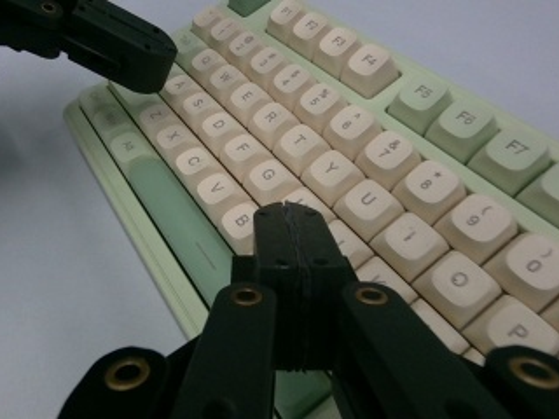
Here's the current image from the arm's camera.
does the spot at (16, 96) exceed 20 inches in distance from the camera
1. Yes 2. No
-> 2
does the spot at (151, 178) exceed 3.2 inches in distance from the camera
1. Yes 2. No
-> 1
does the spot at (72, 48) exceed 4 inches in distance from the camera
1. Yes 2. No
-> 1
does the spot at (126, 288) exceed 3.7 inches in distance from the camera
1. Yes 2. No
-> 1
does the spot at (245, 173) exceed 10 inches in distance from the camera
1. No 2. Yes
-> 1
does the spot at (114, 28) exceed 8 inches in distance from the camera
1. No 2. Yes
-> 1
